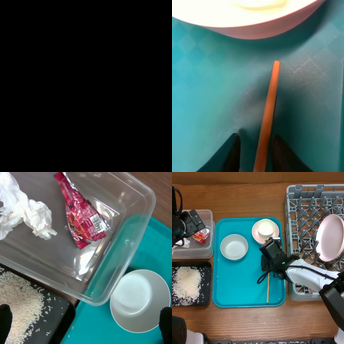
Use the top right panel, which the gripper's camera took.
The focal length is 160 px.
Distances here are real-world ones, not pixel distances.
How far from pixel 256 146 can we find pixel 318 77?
0.194 ft

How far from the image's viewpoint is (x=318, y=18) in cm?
10.1

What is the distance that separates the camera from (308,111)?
0.098m

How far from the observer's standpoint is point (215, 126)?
107 mm

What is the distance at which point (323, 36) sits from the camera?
0.099m

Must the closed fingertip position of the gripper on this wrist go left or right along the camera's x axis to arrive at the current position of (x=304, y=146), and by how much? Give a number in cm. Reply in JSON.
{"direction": "right", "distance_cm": 3.1}

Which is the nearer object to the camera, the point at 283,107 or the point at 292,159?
the point at 292,159

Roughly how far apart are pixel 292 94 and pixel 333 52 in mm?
37

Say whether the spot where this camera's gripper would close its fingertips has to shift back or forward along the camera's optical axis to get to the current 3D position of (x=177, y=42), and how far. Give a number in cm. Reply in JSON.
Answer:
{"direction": "forward", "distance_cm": 2.1}

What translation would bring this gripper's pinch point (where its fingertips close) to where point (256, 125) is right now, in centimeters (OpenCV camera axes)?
(0.1, -0.9, 0.7)

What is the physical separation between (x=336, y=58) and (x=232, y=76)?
0.068 m

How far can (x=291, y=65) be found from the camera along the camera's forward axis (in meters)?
0.101

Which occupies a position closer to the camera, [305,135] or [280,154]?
[280,154]

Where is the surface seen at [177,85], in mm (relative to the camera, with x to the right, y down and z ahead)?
(-59, -1, 113)

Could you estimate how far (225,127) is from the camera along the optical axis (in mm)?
105

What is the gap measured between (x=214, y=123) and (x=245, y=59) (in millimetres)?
49

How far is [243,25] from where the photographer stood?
2.39 inches

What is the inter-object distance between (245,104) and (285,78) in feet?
0.103

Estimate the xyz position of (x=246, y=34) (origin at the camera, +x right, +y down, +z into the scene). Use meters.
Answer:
(-0.006, -0.028, 0.085)

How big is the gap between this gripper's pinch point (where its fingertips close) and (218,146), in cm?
2.8

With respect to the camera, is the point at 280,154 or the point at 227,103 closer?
the point at 280,154

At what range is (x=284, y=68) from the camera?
102mm

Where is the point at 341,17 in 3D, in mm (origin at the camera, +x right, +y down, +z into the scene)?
(53, -43, 98)

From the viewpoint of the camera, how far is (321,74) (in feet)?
0.321
